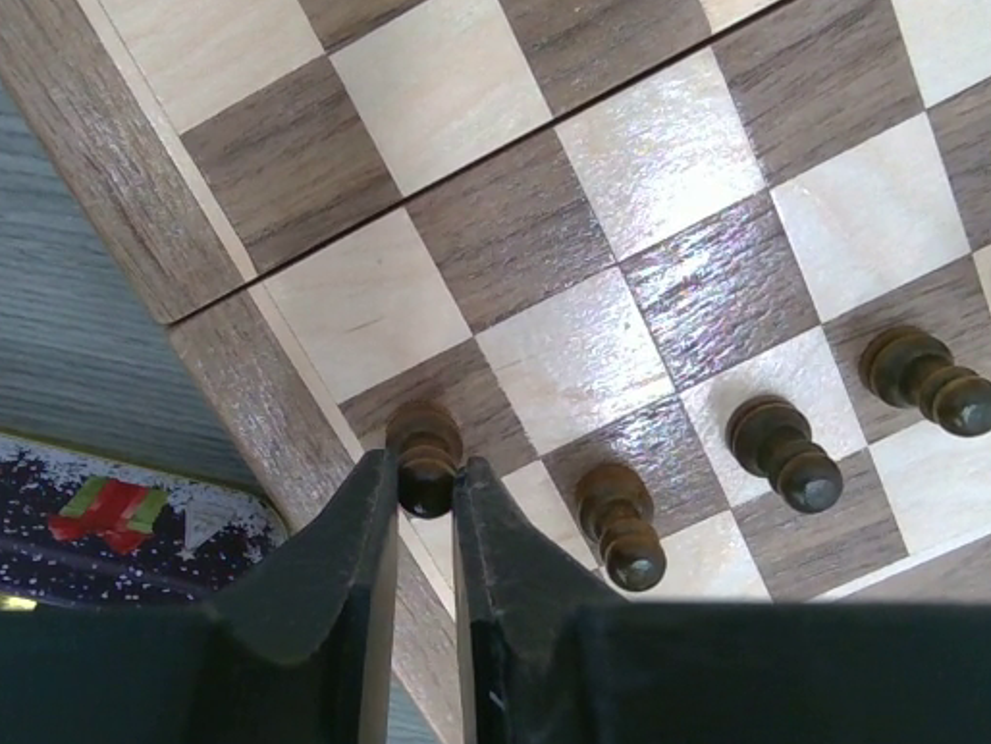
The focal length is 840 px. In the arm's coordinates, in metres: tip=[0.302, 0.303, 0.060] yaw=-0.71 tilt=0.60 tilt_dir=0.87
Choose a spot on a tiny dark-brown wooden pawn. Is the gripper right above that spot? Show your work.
Tiny dark-brown wooden pawn: at (610, 494)
Where the gripper would land: (421, 471)
Gap right in the image ≈ 0.037 m
Gap up in the image ≈ -0.011 m
Image right, in the arm's axes = (cos(yaw), sin(yaw)) = (cos(-0.71), sin(-0.71)) = (0.758, -0.652)
Image up, in the arm's axes = (-sin(yaw), cos(yaw)) = (0.652, 0.758)
Move = gap right · image right + gap up · image up = 0.037 · (0.758, -0.652) + (-0.011) · (0.652, 0.758) = (0.021, -0.032) m
Target = tip + move = (0.302, 0.303) + (0.021, -0.032) = (0.323, 0.271) m
Length of the move = √(0.021² + (-0.032)²) = 0.038 m
Lined up (within 0.02 m)? 0.038 ≥ 0.02, so no
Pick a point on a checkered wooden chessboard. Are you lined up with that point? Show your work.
Checkered wooden chessboard: at (974, 114)
Where the gripper would land: (421, 471)
Gap right in the image ≈ 0.100 m
Gap up in the image ≈ 0.061 m
Image right, in the arm's axes = (cos(yaw), sin(yaw)) = (cos(-0.71), sin(-0.71)) = (0.758, -0.652)
Image up, in the arm's axes = (-sin(yaw), cos(yaw)) = (0.652, 0.758)
Move = gap right · image right + gap up · image up = 0.100 · (0.758, -0.652) + 0.061 · (0.652, 0.758) = (0.116, -0.019) m
Target = tip + move = (0.302, 0.303) + (0.116, -0.019) = (0.418, 0.284) m
Length of the move = √(0.116² + (-0.019)²) = 0.118 m
Lined up (within 0.02 m)? 0.118 ≥ 0.02, so no
